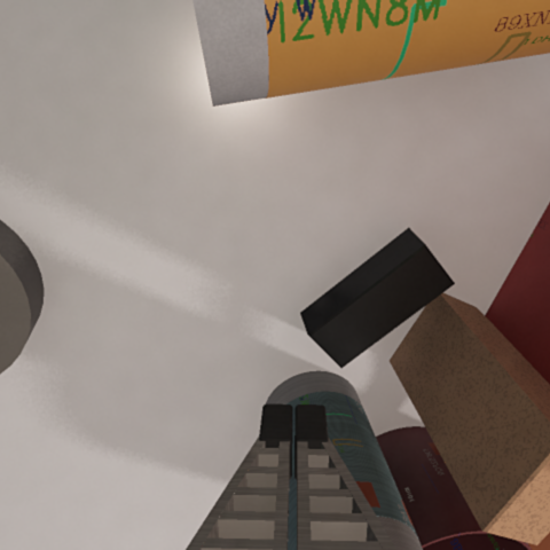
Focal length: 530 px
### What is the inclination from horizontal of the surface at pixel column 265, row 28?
around 27°

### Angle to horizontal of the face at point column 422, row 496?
around 87°

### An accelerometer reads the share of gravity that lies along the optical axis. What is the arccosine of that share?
around 27°

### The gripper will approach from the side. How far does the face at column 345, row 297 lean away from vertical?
around 1°

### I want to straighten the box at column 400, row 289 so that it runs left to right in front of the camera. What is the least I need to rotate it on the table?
around 40°

